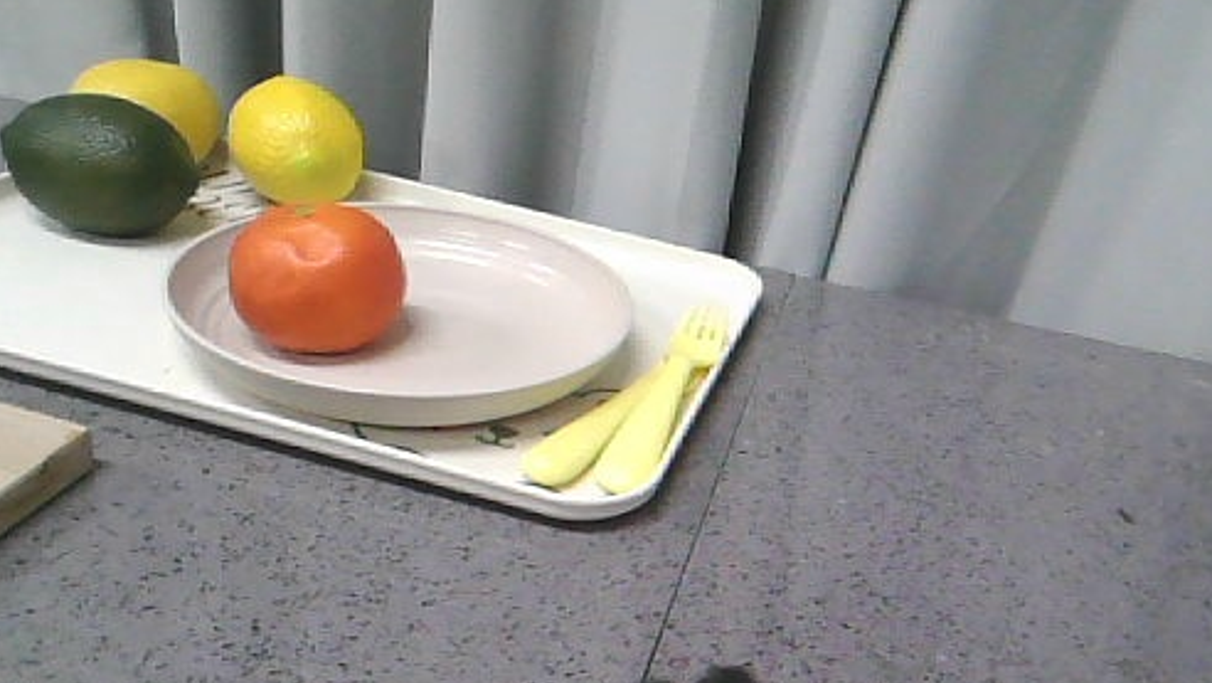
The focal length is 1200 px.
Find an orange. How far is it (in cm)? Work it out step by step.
Location: (314, 267)
Opposite edges: (230, 277), (405, 277)
Apparent size = 405 − 230 = 175 px
Physical size ≈ 7.0 cm
Distance = focal length × physical size / apparent size = 1200 × 7.0 / 175 = 48.0 cm
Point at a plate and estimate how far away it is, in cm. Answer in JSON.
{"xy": [518, 316], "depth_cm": 59.2}
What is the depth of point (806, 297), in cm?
67.2
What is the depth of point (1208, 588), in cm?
46.5
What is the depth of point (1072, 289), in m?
0.666
